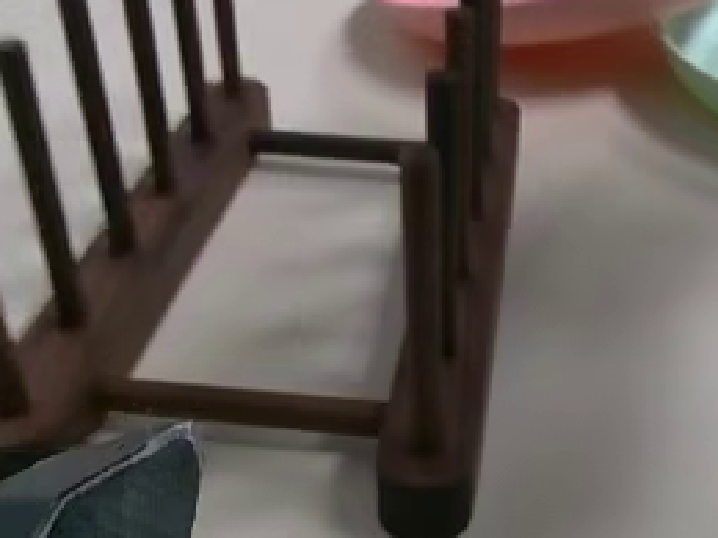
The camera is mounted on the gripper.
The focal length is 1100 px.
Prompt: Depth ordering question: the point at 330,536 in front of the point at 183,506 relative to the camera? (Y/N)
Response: N.

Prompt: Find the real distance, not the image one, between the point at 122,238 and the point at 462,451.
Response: 13.4 centimetres.

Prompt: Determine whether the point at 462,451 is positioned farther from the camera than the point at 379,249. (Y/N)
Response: N.

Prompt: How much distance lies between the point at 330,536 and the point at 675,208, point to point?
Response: 19.2 centimetres.

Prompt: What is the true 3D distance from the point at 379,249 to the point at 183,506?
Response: 26.8 centimetres.

